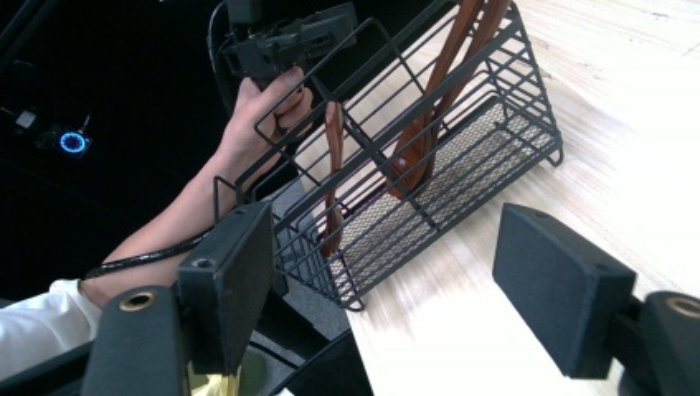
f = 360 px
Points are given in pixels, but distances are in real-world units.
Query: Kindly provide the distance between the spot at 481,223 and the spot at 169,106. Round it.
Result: around 102 cm
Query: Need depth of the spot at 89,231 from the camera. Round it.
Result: around 101 cm
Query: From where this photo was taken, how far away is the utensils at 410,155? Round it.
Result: around 26 cm
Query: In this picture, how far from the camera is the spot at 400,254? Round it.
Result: around 28 cm
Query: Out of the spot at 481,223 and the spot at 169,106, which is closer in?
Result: the spot at 481,223
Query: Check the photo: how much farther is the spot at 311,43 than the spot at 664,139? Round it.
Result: around 6 cm
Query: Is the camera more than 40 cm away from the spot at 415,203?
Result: nope
